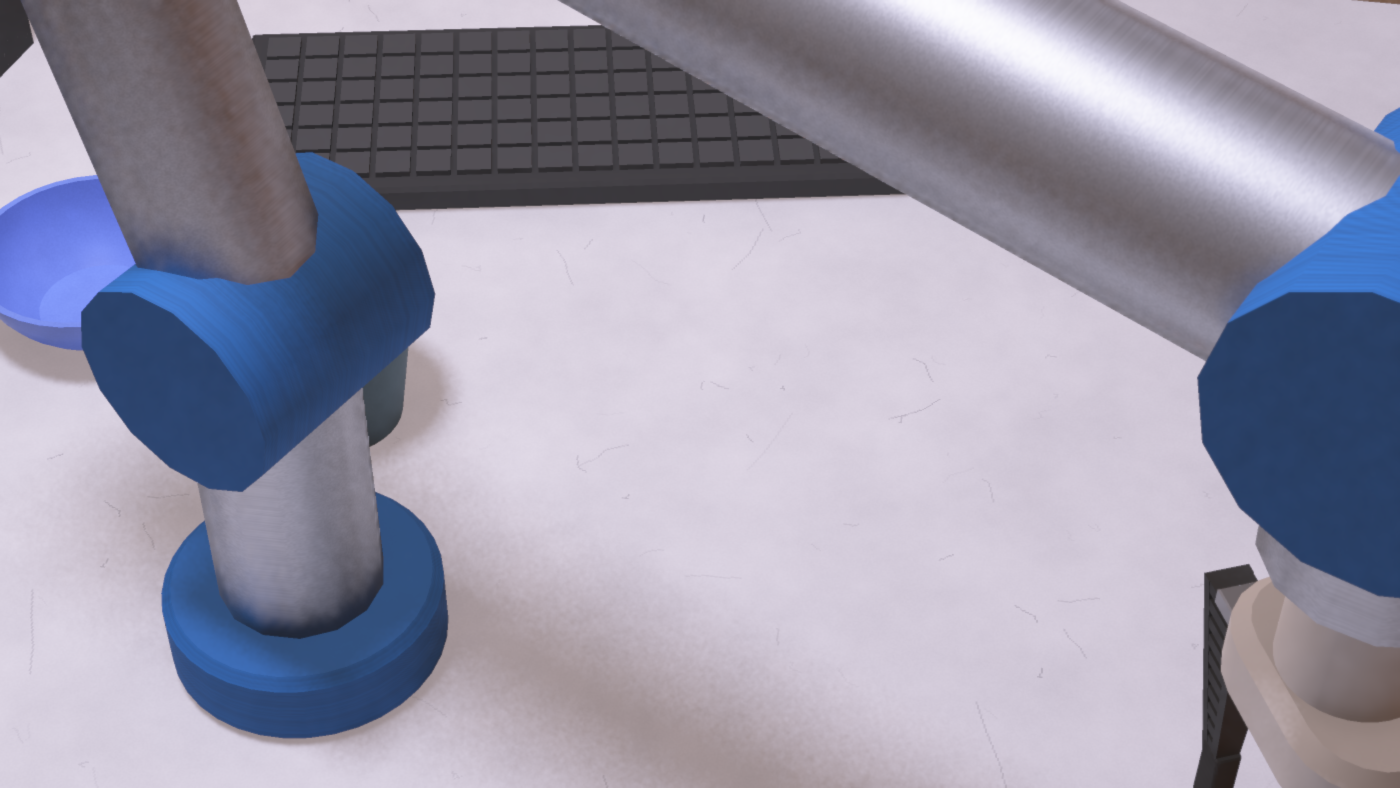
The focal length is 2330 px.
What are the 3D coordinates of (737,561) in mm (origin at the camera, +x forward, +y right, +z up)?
(937, 15, -67)

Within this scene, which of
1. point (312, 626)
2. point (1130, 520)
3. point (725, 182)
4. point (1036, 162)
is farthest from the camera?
point (725, 182)

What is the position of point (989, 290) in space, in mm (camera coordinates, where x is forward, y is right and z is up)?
(1058, 131, 47)

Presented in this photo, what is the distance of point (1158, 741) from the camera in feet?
2.87

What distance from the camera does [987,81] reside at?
51.7cm

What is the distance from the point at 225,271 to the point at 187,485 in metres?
0.24

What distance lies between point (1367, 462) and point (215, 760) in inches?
19.92

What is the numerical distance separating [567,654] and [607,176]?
10.98 inches

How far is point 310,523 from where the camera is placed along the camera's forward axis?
2.696 feet

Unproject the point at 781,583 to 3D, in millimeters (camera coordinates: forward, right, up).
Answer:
(929, 32, -76)

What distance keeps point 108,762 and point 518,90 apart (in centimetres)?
41.5

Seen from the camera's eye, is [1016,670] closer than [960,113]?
No

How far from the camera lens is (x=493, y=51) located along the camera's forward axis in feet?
3.82

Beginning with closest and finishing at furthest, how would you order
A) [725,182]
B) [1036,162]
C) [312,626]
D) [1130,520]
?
1. [1036,162]
2. [312,626]
3. [1130,520]
4. [725,182]

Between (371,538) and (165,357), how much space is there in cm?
13.2

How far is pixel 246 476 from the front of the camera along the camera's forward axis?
0.77 metres

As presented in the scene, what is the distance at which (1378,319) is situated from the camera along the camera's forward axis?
467 millimetres

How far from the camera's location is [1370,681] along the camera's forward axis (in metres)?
0.56

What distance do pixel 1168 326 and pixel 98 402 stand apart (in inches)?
23.67

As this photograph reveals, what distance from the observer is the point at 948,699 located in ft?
2.91

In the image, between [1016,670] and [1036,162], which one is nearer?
[1036,162]

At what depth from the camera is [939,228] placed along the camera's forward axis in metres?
1.09
